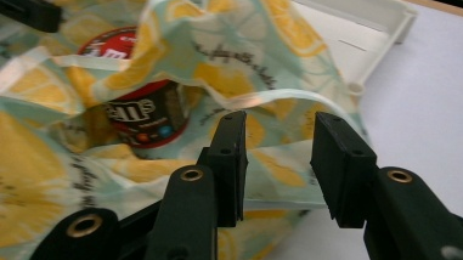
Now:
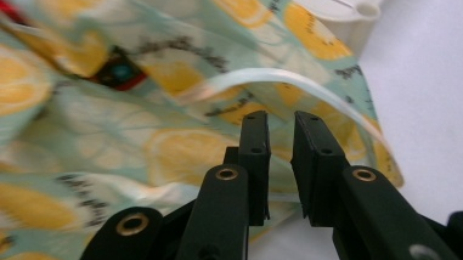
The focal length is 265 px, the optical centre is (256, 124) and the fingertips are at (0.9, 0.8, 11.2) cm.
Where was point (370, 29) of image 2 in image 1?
[357, 101]
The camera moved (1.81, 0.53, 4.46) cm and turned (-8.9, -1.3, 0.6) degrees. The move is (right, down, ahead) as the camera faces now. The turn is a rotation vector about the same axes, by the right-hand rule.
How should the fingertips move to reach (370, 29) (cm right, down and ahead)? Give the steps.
Match in image 1: (357, 101)
Lens distortion: small
Without the rotation = (357, 101) rotated by (8.9, 1.3, -0.6) degrees = (366, 57)
Disparity in y = 57 − 29 = 28 px
Pixels from centre = 57 − 124 = -67 px
Depth = (focal length × move down − pixels from centre × move ahead) ÷ disparity = (265 × 0.53 − (-67) × 4.46) ÷ 28 = (140.45 − (-298.82)) ÷ 28 = 439.27 ÷ 28 = 15.7 cm
Right of the camera = (x − centre x) × depth ÷ focal length = (370 − 256) × 15.7 ÷ 265 = 6.8 cm
Down from the camera = (y − centre y) × depth ÷ focal length = (29 − 124) × 15.7 ÷ 265 = -5.6 cm
From the fingertips = (right, down, depth) − fingertips = (6.8, -5.6, 15.7) − (0.9, 0.8, 11.2) = (5.9, -6.4, 4.5) cm
If I closed now, would that point be between the fingertips? no
